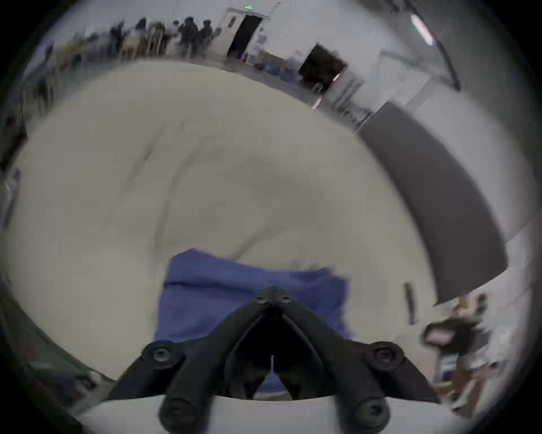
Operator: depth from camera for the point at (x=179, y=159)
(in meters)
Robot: That's 0.298m.
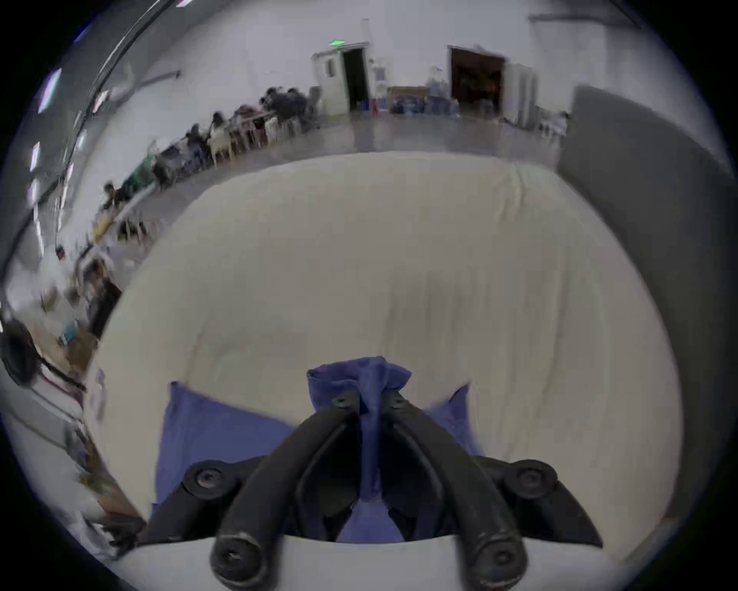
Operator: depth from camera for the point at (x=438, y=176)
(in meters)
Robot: That's 0.649m.
